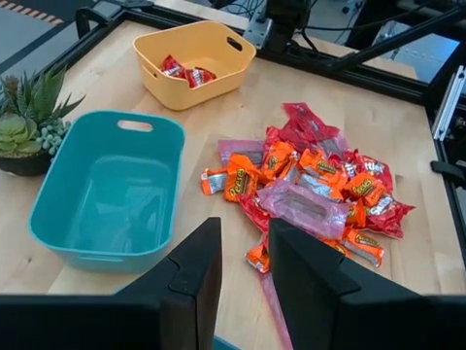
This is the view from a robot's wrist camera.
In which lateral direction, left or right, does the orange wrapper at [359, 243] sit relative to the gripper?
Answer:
Right
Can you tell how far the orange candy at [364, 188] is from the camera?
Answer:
47.8 centimeters
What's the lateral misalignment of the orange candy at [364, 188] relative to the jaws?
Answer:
Right: 20.7 centimeters
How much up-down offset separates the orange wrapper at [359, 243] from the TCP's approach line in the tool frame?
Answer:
Down: 17.3 centimeters
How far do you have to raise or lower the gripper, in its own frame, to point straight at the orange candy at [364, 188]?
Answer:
Down: 12.2 centimeters
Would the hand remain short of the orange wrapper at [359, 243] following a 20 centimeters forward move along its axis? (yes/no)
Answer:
Yes
